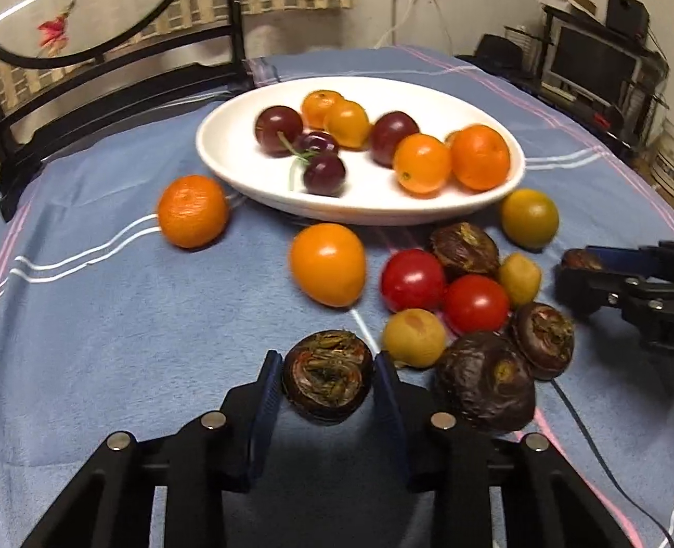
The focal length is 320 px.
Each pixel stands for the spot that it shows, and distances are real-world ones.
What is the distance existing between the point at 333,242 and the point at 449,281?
0.060m

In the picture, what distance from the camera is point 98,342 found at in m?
0.132

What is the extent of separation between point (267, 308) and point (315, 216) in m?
0.053

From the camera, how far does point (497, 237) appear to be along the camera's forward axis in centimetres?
18.7

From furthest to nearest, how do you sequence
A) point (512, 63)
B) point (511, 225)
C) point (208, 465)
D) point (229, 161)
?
point (512, 63)
point (229, 161)
point (511, 225)
point (208, 465)

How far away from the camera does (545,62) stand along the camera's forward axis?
40.06 inches

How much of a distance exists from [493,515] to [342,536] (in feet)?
0.191

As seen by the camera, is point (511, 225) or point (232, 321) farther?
point (511, 225)

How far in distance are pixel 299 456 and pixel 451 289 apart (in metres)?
0.095

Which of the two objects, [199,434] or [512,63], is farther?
[512,63]

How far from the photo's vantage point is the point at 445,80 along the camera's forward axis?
428mm

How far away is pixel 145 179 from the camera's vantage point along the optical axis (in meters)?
0.236

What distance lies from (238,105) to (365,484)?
0.301 meters

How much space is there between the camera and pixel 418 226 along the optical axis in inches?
7.32

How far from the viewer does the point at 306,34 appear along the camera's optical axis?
0.864 m

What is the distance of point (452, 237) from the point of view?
0.504 ft

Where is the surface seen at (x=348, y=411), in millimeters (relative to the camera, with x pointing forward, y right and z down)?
(111, 4, 51)

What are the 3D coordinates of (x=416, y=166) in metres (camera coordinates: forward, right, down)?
(0.180, 0.048, -0.064)

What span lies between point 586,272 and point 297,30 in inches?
43.97

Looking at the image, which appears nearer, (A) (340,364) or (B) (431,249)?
(A) (340,364)

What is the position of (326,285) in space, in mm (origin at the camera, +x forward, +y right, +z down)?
(137, -5, 5)

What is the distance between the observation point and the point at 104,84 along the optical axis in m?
0.685

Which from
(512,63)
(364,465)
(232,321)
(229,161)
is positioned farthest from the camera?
(512,63)
